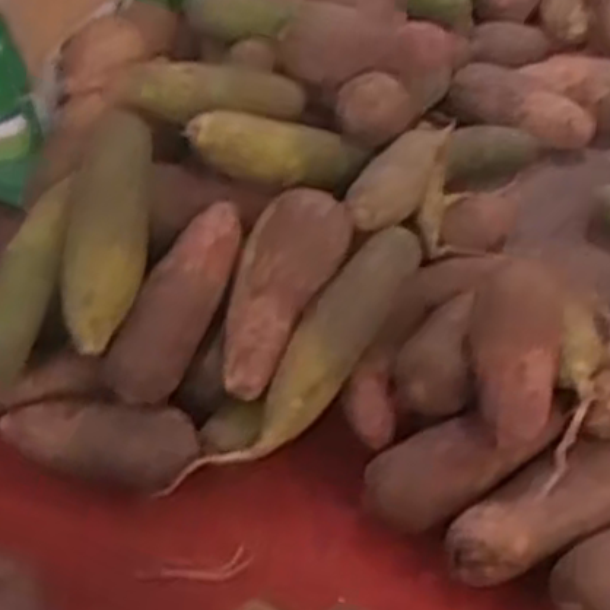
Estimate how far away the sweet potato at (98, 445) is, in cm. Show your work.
Opposite edges: (1, 437), (199, 452)
True size ≈ 15.5 cm
Size in pixels = √((199 - 1)² + (452 - 437)²) = 199 px
Focal length ≈ 1080 px
Depth = focal length × true size / size in pixels = 1080 × 15.5 / 199 = 84.1 cm
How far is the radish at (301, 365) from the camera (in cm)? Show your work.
Opposite edges: (385, 228), (173, 490)
True size ≈ 25.8 cm
Size in pixels = √((385 - 173)² + (490 - 228)²) = 337 px
Depth = focal length × true size / size in pixels = 1080 × 25.8 / 337 = 82.7 cm
